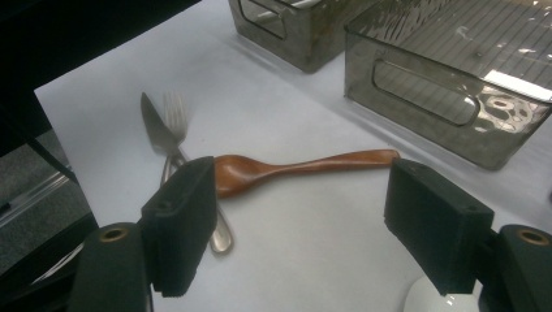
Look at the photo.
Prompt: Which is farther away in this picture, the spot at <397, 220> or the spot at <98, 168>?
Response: spot at <98, 168>

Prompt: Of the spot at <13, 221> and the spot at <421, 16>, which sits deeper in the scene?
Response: spot at <13, 221>

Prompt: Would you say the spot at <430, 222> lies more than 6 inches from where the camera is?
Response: No.

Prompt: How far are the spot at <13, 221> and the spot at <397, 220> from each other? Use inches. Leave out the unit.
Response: 57.4

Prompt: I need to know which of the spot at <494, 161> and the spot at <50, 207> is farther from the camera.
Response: spot at <50, 207>

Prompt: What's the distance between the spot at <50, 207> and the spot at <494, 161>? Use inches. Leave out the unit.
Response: 54.3

